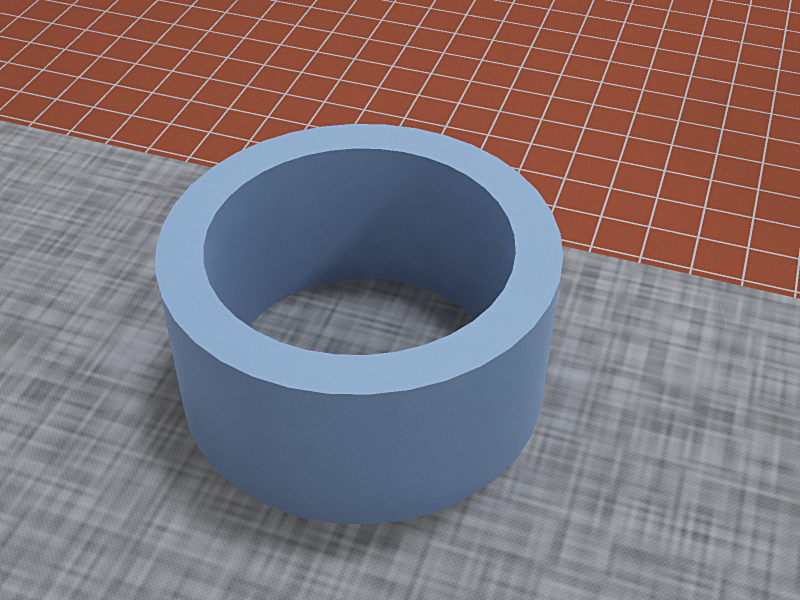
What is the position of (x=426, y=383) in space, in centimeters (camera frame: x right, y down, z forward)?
(0.6, 1.8, 23.0)

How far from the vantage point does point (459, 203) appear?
290 millimetres

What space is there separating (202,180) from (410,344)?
0.07m

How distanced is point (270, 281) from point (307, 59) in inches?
50.33

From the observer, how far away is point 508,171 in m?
0.28

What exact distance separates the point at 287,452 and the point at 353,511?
0.02 m

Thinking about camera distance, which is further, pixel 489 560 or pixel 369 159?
pixel 369 159

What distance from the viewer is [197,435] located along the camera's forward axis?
0.27m

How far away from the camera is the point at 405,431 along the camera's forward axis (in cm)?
23.8

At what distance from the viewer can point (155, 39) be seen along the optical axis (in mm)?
1575

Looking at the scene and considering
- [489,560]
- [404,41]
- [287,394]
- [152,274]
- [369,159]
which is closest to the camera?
[287,394]

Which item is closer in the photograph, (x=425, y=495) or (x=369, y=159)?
(x=425, y=495)

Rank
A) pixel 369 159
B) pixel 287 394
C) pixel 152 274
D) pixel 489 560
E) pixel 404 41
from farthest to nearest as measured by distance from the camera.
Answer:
pixel 404 41 → pixel 152 274 → pixel 369 159 → pixel 489 560 → pixel 287 394

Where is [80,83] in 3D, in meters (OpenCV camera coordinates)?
(-0.442, -0.300, 1.491)

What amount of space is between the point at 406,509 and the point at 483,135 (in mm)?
1184

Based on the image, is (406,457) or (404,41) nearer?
(406,457)

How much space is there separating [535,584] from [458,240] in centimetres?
9.7

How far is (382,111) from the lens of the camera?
144.6 cm

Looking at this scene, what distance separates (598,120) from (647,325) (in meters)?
1.17

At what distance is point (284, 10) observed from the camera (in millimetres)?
1637

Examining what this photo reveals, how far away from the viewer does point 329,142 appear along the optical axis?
292 millimetres

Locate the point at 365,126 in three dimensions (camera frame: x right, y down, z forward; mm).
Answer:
(-10, -48, 298)

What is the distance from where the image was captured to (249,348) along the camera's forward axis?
237 millimetres
